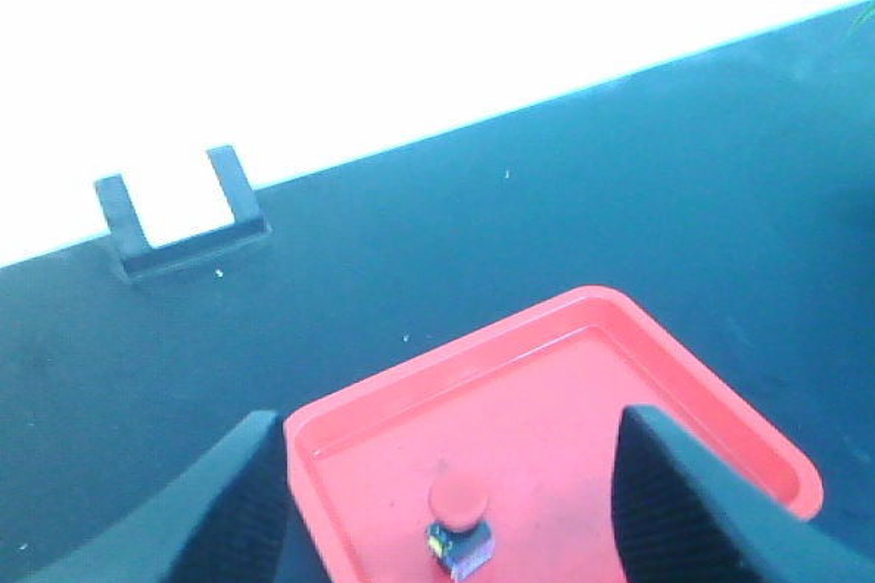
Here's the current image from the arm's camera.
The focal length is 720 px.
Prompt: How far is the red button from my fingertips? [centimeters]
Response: 34.3cm

